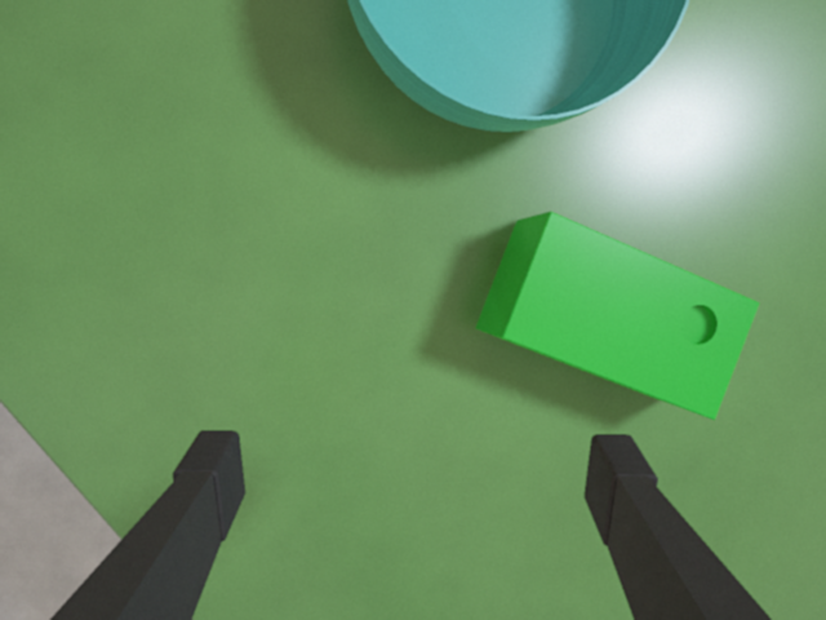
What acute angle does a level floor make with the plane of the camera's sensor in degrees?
10 degrees.

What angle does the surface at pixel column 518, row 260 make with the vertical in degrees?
0 degrees.

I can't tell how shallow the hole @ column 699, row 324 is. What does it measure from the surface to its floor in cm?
0.4 cm.

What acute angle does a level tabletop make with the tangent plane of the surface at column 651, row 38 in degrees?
85 degrees.

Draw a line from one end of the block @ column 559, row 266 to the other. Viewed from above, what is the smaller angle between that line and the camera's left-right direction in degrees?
21 degrees.

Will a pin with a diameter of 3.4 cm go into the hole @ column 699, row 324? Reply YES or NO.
NO.

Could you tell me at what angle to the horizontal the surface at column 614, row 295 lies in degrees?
0 degrees.

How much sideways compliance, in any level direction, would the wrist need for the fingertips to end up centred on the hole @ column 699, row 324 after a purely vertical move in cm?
13.1 cm.

